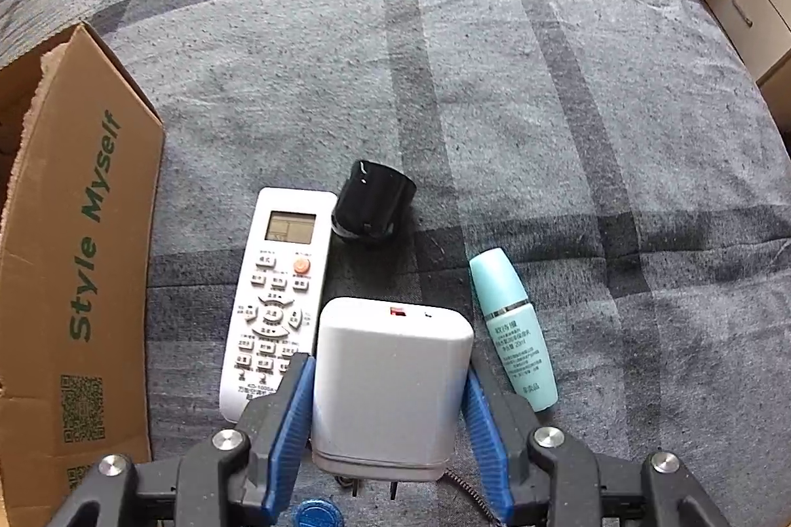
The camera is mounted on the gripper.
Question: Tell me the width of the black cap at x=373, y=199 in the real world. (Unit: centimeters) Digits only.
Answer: 3.5

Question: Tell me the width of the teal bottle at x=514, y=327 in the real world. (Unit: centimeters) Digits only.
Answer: 2.6

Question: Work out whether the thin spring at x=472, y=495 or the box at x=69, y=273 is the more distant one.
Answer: thin spring

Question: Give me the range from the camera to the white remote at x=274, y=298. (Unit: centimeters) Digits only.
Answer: 20.3

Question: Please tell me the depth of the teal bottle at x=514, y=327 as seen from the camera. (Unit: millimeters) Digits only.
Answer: 192

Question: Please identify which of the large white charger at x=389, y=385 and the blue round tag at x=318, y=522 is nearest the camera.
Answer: large white charger

